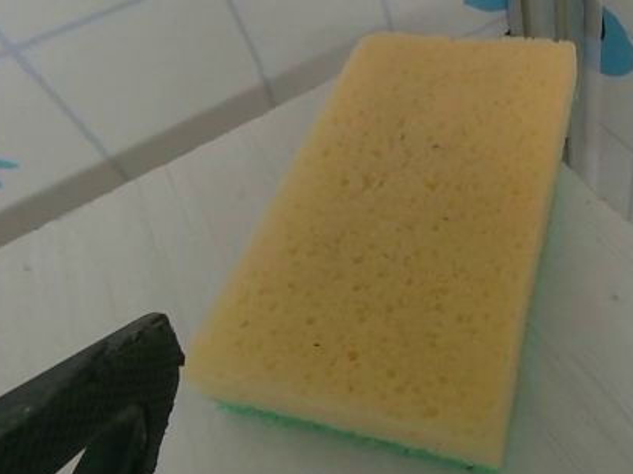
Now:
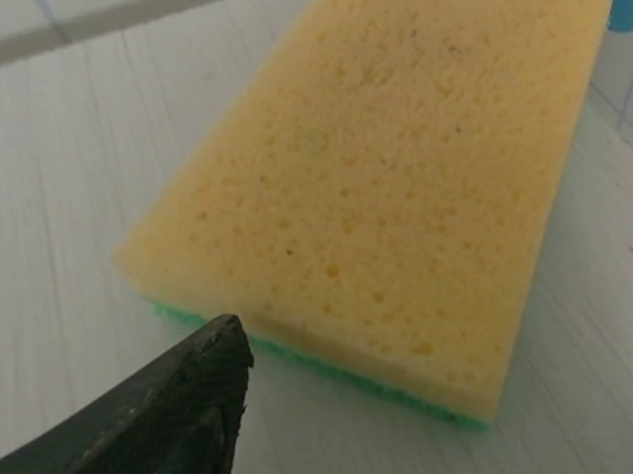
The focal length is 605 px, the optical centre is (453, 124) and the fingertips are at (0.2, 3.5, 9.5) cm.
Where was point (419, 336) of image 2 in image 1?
[426, 401]
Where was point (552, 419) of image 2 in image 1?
[556, 459]
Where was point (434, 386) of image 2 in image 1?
[445, 442]
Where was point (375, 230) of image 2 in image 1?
[383, 316]
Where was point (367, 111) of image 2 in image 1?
[369, 213]
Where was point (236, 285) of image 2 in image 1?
[276, 378]
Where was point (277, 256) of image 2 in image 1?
[307, 349]
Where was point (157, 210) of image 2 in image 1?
[209, 323]
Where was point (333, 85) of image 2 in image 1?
[339, 194]
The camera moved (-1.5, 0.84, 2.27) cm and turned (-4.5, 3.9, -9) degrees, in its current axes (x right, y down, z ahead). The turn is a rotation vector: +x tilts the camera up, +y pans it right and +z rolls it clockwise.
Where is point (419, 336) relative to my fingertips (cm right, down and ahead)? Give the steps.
Match in image 1: (426, 401)
Lens distortion: small
With the camera's turn undone = (426, 401) rotated by (4.5, -3.9, 9) degrees = (348, 337)
Shift in x = 348 − 419 = -71 px
Pixels from centre = 348 − 453 = -105 px
Depth = (focal length × move right − pixels from centre × move ahead) ÷ shift = (605 × (-1.5) − (-105) × 2.27) ÷ (-71) = (-907.5 − (-238.35)) ÷ (-71) = -669.15 ÷ (-71) = 9.4 cm
Right of the camera = (x − centre x) × depth ÷ focal length = (419 − 453) × 9.4 ÷ 605 = -0.5 cm
Down from the camera = (y − centre y) × depth ÷ focal length = (336 − 124) × 9.4 ÷ 605 = 3.3 cm
From the fingertips = (right, down, depth) − fingertips = (-0.5, 3.3, 9.4) − (0.2, 3.5, 9.5) = (-0.7, -0.2, -0.1) cm
Between the fingers? yes
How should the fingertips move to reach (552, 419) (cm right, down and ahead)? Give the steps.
Match in image 1: (556, 459)
Lens distortion: small
With the camera's turn undone = (556, 459) rotated by (4.5, -3.9, 9) degrees = (464, 406)
Shift in x = 464 − 552 = -88 px
Pixels from centre = 464 − 453 = 11 px
Depth = (focal length × move right − pixels from centre × move ahead) ÷ shift = (605 × (-1.5) − 11 × 2.27) ÷ (-88) = (-907.5 − 24.97) ÷ (-88) = -932.47 ÷ (-88) = 10.6 cm
Right of the camera = (x − centre x) × depth ÷ focal length = (552 − 453) × 10.6 ÷ 605 = 1.7 cm
Down from the camera = (y − centre y) × depth ÷ focal length = (419 − 124) × 10.6 ÷ 605 = 5.2 cm
From the fingertips = (right, down, depth) − fingertips = (1.7, 5.2, 10.6) − (0.2, 3.5, 9.5) = (1.5, 1.7, 1.1) cm
Between the fingers? no
